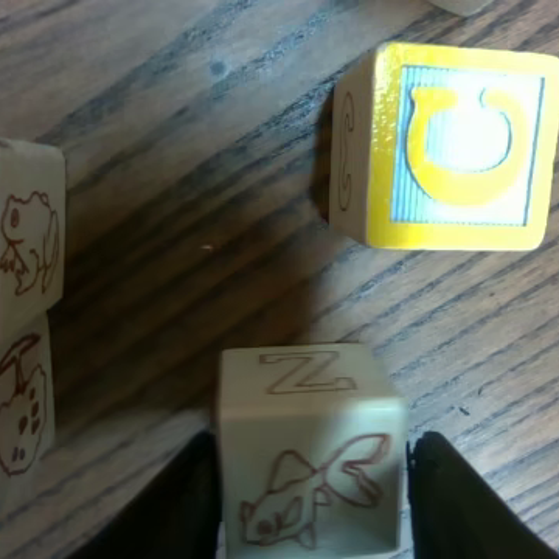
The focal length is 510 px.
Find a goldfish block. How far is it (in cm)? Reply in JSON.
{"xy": [311, 402], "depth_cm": 7.9}
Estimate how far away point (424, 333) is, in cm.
11.3
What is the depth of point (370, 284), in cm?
10.9
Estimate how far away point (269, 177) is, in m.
0.102
